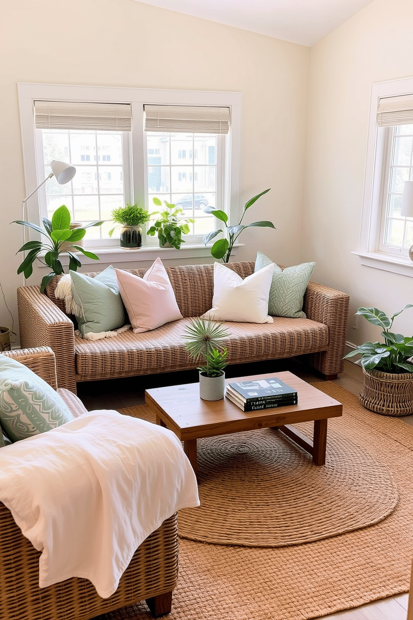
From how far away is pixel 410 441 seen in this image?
10.6 feet

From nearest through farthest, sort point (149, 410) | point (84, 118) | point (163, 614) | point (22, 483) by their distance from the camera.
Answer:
point (22, 483) → point (163, 614) → point (149, 410) → point (84, 118)

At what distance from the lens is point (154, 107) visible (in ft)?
14.4

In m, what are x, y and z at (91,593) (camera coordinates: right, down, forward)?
(-0.34, 0.85, 1.73)

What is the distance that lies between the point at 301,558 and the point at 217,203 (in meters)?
3.24

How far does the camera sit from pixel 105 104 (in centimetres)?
427

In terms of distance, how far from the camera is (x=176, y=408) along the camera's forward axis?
2.76 metres

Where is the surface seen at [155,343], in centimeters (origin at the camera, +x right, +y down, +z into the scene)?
(-32, 21, 361)

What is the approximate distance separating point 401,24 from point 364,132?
744 millimetres

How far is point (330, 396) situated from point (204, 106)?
96.4 inches

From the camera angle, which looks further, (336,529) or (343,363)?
(343,363)

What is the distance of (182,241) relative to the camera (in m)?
4.70

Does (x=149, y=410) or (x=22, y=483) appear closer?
(x=22, y=483)

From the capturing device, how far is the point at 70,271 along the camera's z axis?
372 centimetres

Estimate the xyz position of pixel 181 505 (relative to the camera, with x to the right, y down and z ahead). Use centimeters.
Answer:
(-8, 62, 183)

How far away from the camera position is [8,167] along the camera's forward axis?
4.11 meters

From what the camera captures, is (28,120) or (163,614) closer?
(163,614)

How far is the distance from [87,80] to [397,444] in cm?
322

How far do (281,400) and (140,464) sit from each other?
1204 millimetres

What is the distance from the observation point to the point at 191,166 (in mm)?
4738

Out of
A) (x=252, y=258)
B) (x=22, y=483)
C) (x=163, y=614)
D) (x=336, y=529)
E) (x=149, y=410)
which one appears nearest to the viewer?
(x=22, y=483)

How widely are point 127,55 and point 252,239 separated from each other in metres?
1.76

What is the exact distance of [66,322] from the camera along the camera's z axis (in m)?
3.27
